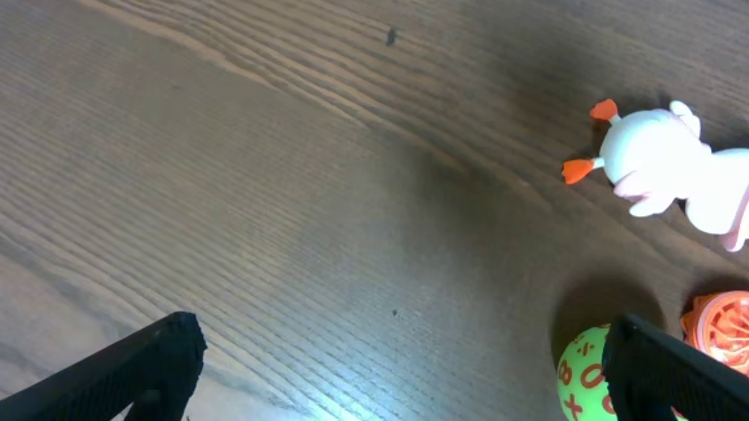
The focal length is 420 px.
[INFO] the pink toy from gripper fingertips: 23.4 cm
